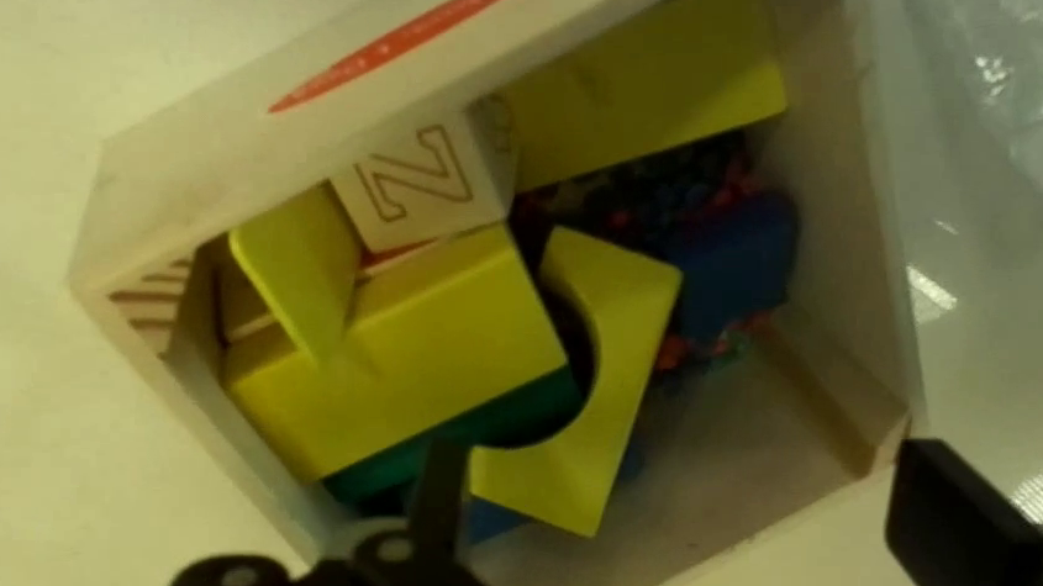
[request] Judging by the image, how wide do you think the slimmer yellow block at [452, 339] is?
[reply] My estimate is 1.2 inches.
[request] What depth does the camera see the slimmer yellow block at [452, 339] at?
[reply] Around 6.6 inches.
[request] What's the camera depth reading for the blue block at [732, 257]?
[reply] Estimated at 8.1 inches.
[request] Q: distance between the rectangular yellow block at [672, 80] and the blue block at [732, 257]?
[reply] I get 1.8 inches.
